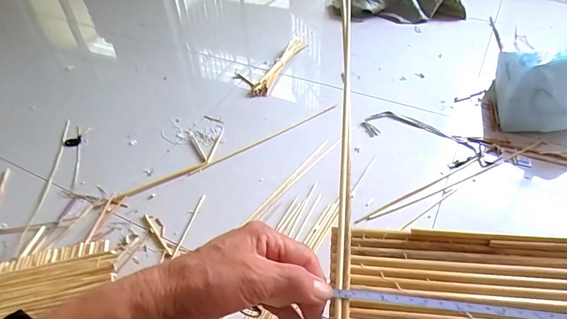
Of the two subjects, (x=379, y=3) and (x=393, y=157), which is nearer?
(x=393, y=157)

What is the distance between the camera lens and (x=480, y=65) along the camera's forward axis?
1.38 meters

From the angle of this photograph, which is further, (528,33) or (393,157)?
(528,33)

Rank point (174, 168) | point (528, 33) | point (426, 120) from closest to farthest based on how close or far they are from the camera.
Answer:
point (174, 168)
point (426, 120)
point (528, 33)

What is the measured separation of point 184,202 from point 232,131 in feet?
0.94

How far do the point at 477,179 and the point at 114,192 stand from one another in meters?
0.97

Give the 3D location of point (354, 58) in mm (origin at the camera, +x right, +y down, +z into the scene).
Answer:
(266, -380, 1431)

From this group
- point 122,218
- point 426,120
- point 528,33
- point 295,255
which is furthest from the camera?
point 528,33

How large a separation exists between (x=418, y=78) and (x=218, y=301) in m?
1.29

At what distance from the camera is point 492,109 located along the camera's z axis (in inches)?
46.88

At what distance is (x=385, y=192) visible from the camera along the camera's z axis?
100.0cm

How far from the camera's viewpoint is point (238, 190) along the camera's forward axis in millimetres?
1038

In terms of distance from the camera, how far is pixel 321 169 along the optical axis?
1.05 meters

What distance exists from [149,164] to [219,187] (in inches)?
8.93

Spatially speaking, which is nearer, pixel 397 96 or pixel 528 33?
pixel 397 96

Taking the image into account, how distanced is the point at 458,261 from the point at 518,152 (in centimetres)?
94.1

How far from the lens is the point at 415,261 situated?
291 mm

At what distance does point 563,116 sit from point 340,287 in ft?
3.64

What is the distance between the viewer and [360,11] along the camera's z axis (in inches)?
65.75

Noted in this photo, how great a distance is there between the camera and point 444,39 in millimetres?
1530

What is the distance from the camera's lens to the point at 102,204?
3.233 feet

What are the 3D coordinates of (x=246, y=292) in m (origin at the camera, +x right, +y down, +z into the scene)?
(-0.024, 0.086, 0.246)

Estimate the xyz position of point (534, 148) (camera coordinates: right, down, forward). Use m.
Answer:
(0.708, -0.031, 1.071)
